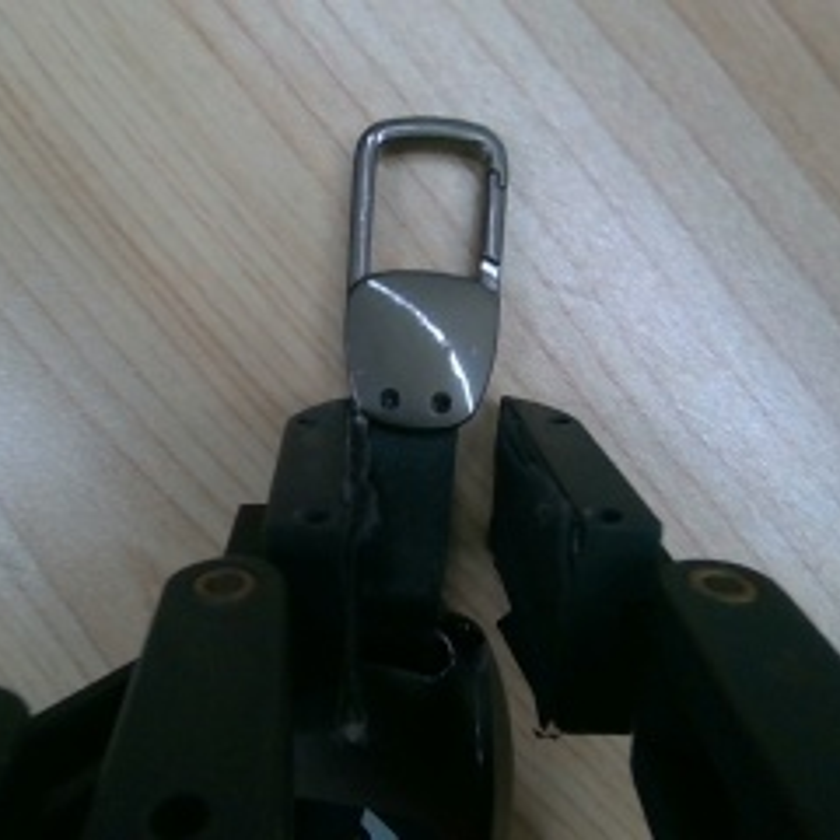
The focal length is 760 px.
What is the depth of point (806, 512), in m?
0.109
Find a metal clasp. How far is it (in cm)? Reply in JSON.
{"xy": [421, 313], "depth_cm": 8.7}
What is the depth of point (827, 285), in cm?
10.7
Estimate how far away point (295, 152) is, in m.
0.110
